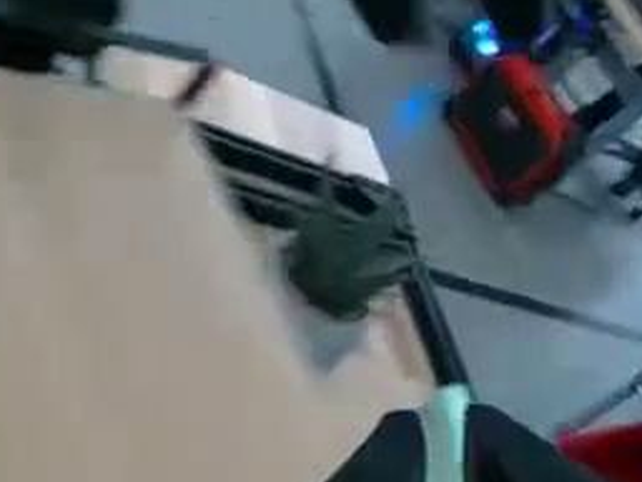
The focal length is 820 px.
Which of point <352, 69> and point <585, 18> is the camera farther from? Point <585, 18>
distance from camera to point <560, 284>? Approximately 9.3 feet
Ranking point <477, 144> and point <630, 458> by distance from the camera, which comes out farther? Point <477, 144>
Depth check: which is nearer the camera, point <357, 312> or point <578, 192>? Point <357, 312>
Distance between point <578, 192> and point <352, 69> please Approximately 4.1 feet
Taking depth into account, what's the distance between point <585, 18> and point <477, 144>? Approximately 2.5 feet
